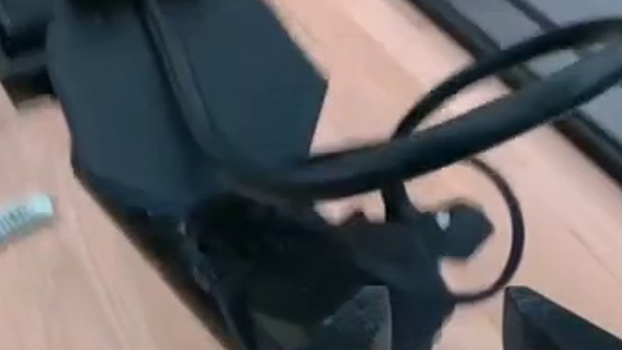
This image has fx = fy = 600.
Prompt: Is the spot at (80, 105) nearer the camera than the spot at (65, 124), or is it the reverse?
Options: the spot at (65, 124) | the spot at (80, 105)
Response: the spot at (80, 105)

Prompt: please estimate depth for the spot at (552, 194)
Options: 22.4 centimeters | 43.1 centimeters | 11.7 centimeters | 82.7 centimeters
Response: 43.1 centimeters

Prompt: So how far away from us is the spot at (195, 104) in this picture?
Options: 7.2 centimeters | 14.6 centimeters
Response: 14.6 centimeters

